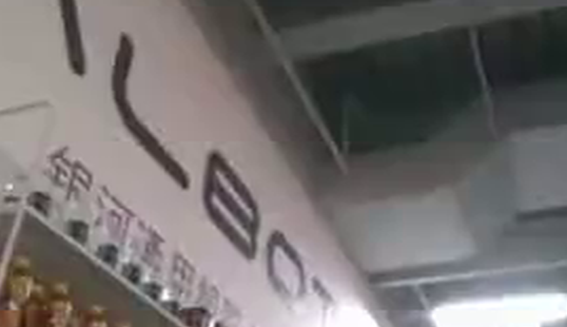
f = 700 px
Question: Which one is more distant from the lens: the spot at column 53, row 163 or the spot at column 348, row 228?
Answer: the spot at column 348, row 228

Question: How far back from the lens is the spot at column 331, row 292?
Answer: 4.9 meters

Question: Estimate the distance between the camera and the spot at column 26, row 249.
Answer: 1.9 meters

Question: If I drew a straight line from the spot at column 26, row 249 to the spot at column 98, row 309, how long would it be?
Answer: 0.3 meters

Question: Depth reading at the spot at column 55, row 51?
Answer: 2.6 meters

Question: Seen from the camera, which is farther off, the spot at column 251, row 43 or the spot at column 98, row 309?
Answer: the spot at column 251, row 43

